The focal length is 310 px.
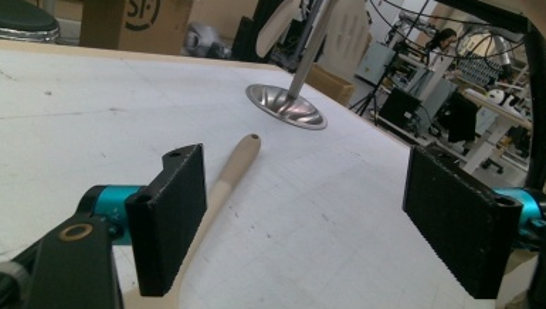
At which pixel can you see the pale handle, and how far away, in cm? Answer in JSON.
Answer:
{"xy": [226, 176], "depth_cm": 27.4}

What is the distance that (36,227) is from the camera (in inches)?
6.89

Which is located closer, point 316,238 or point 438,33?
point 316,238

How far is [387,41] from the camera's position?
14.078 ft

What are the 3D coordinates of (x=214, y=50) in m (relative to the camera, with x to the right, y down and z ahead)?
(-0.463, -0.833, 2.453)

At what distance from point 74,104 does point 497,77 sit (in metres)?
4.17

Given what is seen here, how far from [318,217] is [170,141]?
0.16m

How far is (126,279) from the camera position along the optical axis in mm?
171

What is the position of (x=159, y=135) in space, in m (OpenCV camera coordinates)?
(-0.110, -0.019, 0.301)

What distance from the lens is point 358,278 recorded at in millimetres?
243

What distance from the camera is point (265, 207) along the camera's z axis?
0.27m

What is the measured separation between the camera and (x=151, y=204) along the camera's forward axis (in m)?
0.07

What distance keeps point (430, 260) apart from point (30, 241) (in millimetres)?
326

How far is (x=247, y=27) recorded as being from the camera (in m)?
2.75

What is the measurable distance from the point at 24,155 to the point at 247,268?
17.4 centimetres

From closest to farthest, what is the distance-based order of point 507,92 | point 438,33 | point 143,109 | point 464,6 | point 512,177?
1. point 143,109
2. point 464,6
3. point 507,92
4. point 438,33
5. point 512,177

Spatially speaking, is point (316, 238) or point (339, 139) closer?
point (316, 238)

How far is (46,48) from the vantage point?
1.167 ft
